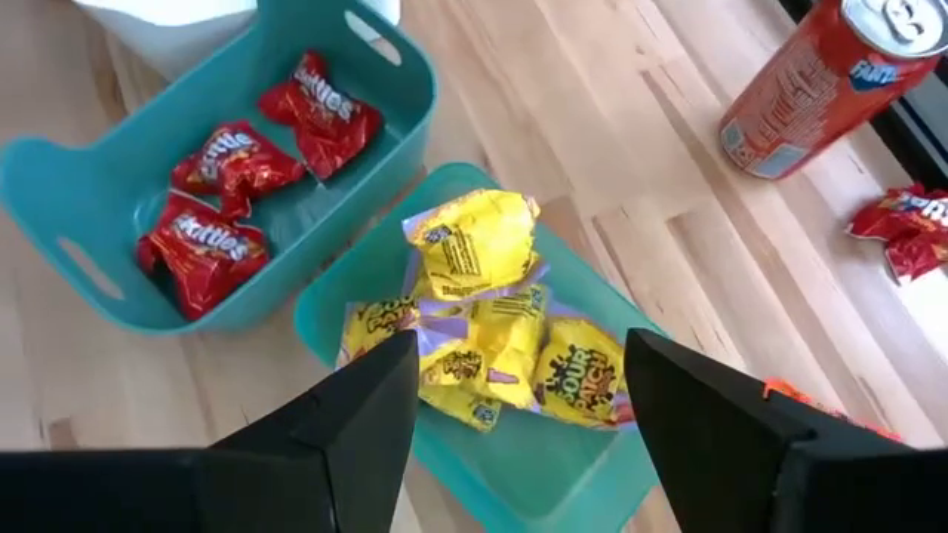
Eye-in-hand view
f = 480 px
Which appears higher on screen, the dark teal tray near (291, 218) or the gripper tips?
The dark teal tray near (291, 218) is higher in the photo.

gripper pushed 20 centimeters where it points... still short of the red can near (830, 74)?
no

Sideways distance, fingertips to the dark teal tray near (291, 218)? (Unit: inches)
5.4 inches to the left.

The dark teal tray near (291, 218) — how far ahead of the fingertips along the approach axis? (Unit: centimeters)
Roughly 21.0 centimeters.

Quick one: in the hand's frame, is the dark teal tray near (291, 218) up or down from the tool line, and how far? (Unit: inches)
Move 1.0 inches down.

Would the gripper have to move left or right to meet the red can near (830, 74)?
Right, that's it.

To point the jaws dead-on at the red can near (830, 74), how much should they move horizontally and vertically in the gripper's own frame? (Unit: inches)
Shift 6.6 inches to the right and 2.5 inches up.

